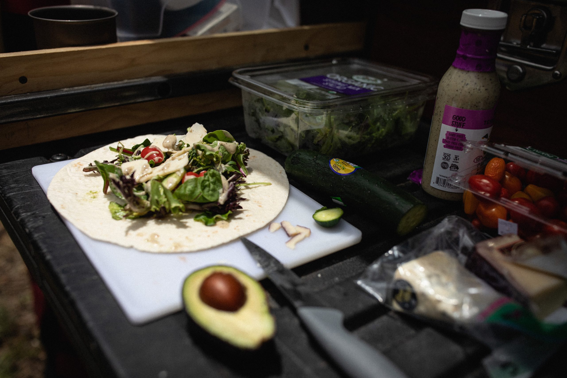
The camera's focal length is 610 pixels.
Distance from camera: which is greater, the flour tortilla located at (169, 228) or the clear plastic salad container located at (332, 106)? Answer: The clear plastic salad container is the more distant one.
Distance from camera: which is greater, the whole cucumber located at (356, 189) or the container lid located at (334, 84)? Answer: The container lid is the more distant one.
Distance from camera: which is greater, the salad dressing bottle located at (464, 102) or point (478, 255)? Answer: The salad dressing bottle located at (464, 102) is the more distant one.
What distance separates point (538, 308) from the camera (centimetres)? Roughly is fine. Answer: Somewhere near 47 centimetres.
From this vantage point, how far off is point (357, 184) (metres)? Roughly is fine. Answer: Maybe 0.62 metres.
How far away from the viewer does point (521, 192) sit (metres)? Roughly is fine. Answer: Approximately 0.59 metres.
